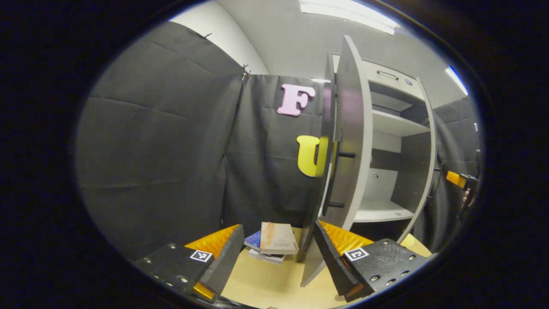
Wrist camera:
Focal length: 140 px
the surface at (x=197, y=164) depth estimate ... 30.6 in
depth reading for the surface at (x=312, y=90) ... 42.0 in
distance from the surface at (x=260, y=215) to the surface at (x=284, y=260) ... 20.0 in
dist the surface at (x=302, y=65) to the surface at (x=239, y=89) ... 80.6 in
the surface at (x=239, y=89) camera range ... 43.8 in
